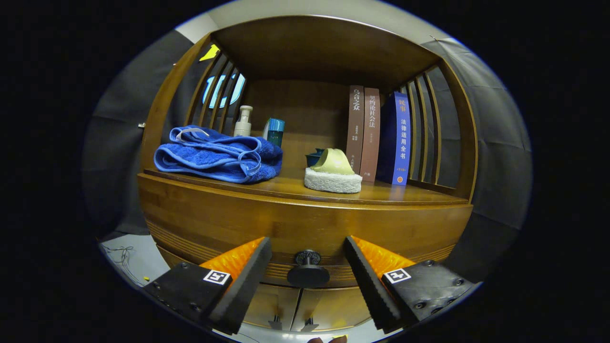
The folded blue towel located at (217, 155) is how far from the camera? Use m. Round it. Number only.
Answer:
0.16
In this picture, how far from the camera is the teal container located at (275, 131)? Use m. Round it. Number only.
Answer:
0.35
What's the camera's distance to the dark round drawer knob located at (308, 271)? Use m. Round it. Number only.
Answer:
0.10
